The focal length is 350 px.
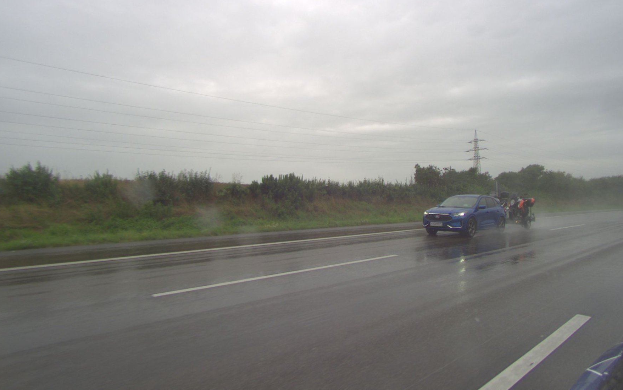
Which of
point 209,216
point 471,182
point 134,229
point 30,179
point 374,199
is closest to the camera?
point 134,229

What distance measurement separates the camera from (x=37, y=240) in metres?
10.8

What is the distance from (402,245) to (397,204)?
17.5 m

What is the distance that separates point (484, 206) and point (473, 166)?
29.7m

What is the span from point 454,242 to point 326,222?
9261 mm

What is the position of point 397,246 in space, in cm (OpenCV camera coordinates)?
(254, 146, 1034)

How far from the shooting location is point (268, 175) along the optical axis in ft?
73.5

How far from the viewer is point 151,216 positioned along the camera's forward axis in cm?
1560

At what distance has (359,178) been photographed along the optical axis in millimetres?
28043

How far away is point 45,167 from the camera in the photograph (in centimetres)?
1519

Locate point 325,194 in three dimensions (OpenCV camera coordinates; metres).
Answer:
(0.98, -0.06, 24.71)

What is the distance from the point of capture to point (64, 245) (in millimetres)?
10999

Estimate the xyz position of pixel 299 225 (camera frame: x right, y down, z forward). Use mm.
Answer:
(-570, 1410, 17063)

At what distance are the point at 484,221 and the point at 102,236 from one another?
1399cm

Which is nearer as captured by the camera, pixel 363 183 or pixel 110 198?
pixel 110 198

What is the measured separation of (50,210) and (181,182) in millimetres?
5970

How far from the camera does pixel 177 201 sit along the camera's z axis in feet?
58.3

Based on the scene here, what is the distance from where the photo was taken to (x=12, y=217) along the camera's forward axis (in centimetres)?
1306

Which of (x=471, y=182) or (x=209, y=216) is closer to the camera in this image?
(x=209, y=216)

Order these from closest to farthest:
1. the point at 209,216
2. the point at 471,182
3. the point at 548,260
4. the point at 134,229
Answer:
the point at 548,260, the point at 134,229, the point at 209,216, the point at 471,182

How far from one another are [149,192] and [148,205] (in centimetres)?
117

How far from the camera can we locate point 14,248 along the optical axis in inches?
402

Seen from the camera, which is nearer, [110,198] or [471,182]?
[110,198]
